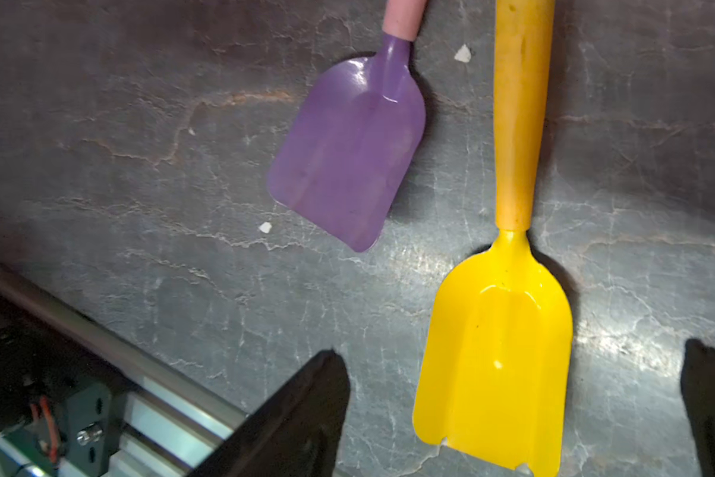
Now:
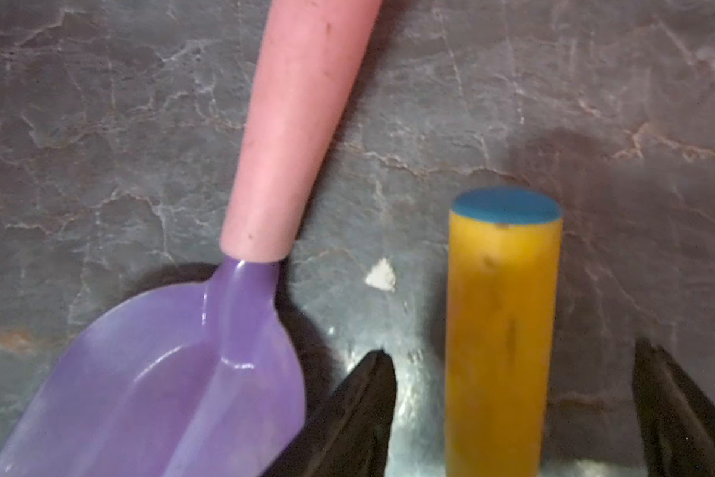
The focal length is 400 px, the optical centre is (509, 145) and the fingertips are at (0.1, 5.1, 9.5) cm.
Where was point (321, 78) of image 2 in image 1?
out of view
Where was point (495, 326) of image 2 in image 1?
[515, 42]
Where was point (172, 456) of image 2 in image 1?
[362, 143]
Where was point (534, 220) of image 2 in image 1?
out of view
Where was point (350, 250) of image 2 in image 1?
[446, 41]
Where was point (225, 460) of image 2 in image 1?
[388, 146]
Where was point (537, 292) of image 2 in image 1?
[537, 25]
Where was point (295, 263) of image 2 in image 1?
[417, 49]
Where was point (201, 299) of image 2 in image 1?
[371, 63]
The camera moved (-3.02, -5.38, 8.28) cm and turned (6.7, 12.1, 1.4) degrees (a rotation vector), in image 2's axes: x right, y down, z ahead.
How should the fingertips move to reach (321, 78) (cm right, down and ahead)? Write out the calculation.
Same point in image 1: out of view, so can't triangulate
Depth by eye ≈ 9.9 cm
Right of the camera ≈ -4.7 cm
Down from the camera ≈ -1.5 cm
From the fingertips = (right, down, depth) - fingertips = (-4.7, -1.5, 9.9) - (0.1, 5.1, 9.5) = (-4.8, -6.6, 0.4) cm
Would closing now pinch that exact spot? no
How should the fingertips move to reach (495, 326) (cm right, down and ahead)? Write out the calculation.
Same point in image 1: (515, 42)
Lens distortion: small, but non-square pixels can throw off triangulation
Depth by eye ≈ 8.4 cm
Right of the camera ≈ -0.3 cm
Down from the camera ≈ 3.5 cm
From the fingertips = (right, down, depth) - fingertips = (-0.3, 3.5, 8.4) - (0.1, 5.1, 9.5) = (-0.4, -1.6, -1.1) cm
Would closing now pinch that exact spot? no
